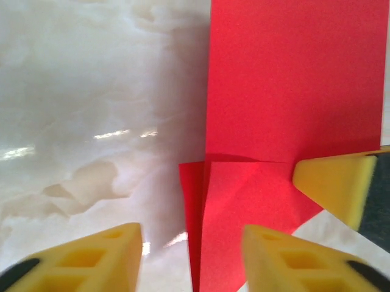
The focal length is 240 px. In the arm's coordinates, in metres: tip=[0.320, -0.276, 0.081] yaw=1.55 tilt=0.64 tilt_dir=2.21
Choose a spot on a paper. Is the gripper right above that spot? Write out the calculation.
Paper: at (286, 79)
Going straight down, the gripper lands at: (138, 194)
Error right in the image ≈ 0.070 m
Error up in the image ≈ 0.070 m
Image right, in the arm's axes = (cos(yaw), sin(yaw)) = (cos(1.55), sin(1.55)) = (0.021, 1.000)
Image up, in the arm's axes = (-sin(yaw), cos(yaw)) = (-1.000, 0.021)
Move = error right × image right + error up × image up = 0.070 × (0.021, 1.000) + 0.070 × (-1.000, 0.021) = (-0.069, 0.071) m
New position = tip + move = (0.320, -0.276) + (-0.069, 0.071) = (0.251, -0.205) m
Length of the move = √((-0.069)² + 0.071²) = 0.099 m
Lined up (within 0.02 m)? 0.099 ≥ 0.02, so no
